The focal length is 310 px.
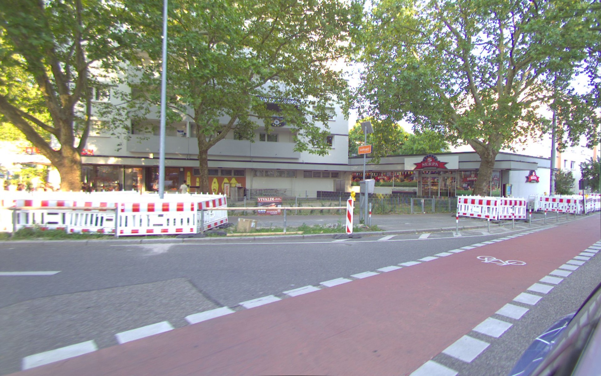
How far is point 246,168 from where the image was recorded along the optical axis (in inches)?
1146

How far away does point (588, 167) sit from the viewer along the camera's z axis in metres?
46.1

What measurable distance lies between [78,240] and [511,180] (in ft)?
97.7

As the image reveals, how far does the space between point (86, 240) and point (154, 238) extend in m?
1.64

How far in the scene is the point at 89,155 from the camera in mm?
25400

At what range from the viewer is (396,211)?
688 inches

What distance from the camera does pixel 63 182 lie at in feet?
49.9

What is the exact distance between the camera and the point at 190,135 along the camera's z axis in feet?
93.6

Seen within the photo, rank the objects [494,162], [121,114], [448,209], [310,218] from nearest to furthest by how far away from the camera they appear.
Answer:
1. [310,218]
2. [448,209]
3. [494,162]
4. [121,114]

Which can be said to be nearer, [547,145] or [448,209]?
[448,209]

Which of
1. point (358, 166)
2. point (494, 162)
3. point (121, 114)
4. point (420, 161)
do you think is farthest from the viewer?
point (358, 166)

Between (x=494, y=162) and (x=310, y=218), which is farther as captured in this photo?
(x=494, y=162)

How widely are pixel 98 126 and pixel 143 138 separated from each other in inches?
150

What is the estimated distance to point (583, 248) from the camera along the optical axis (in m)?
7.99

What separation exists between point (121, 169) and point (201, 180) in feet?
27.7

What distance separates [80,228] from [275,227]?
5.67m

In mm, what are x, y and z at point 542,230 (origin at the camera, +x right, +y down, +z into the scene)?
(9347, 1676, 11820)

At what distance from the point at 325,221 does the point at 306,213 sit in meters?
3.07

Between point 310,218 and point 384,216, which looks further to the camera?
point 384,216

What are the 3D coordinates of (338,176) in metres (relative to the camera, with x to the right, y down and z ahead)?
(4.38, -0.82, 32.27)

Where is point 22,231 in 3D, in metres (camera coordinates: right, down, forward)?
(-7.41, 1.21, 8.39)

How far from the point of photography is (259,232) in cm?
959

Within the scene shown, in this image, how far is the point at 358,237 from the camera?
954cm
